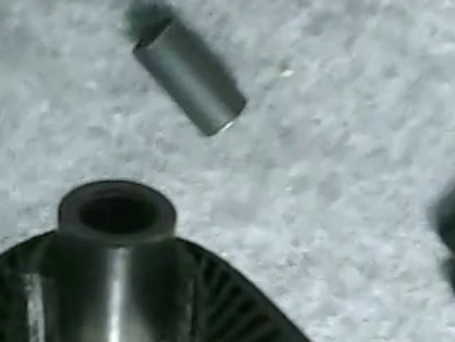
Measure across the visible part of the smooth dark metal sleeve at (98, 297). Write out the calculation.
Actual span ≈ 1.9 cm
Edge pixels: (56, 297), (176, 297)
Span in pixels = 176 − 56 = 120 px
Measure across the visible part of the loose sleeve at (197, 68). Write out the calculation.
Actual span ≈ 1.9 cm
Edge pixels: (169, 93), (216, 53)
Span in pixels = √((216 − 169)² + (93 − 53)²) = 62 px
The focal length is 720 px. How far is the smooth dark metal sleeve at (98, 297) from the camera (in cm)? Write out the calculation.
Distance = focal length × actual span / span in pixels = 720 × 1.9 / 120 = 11.4 cm
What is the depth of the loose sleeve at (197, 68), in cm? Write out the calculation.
Distance = focal length × actual span / span in pixels = 720 × 1.9 / 62 = 22.1 cm
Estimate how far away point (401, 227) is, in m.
0.237
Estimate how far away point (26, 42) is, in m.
0.216
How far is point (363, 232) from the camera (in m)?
0.237
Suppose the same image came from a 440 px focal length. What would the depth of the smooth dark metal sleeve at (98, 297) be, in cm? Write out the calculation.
Distance = focal length × actual span / span in pixels = 440 × 1.9 / 120 = 7.0 cm
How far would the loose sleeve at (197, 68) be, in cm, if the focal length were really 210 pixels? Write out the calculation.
Distance = focal length × actual span / span in pixels = 210 × 1.9 / 62 = 6.4 cm
